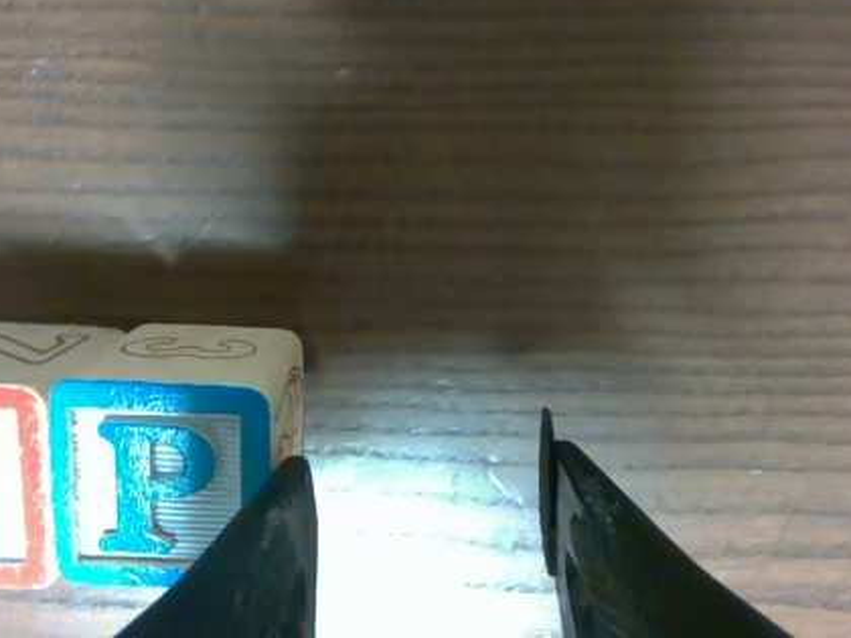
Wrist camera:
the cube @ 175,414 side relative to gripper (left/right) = left
